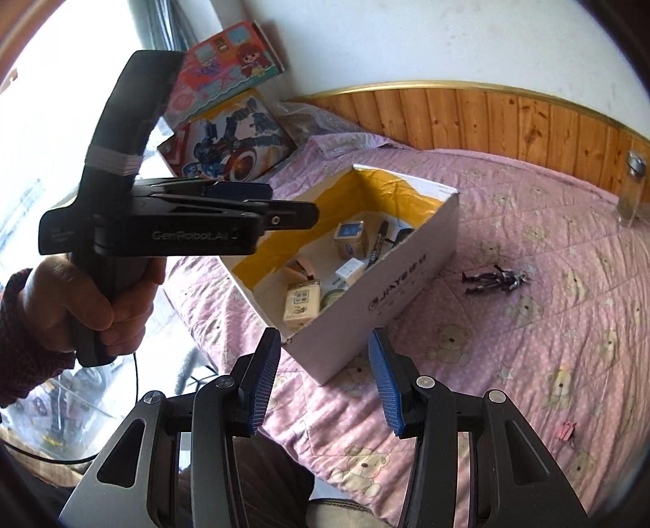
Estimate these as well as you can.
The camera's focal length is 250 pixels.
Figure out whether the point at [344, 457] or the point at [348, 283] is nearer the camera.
The point at [344, 457].

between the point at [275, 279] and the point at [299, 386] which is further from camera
the point at [275, 279]

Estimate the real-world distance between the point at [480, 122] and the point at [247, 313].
It comes to 75.0 centimetres.

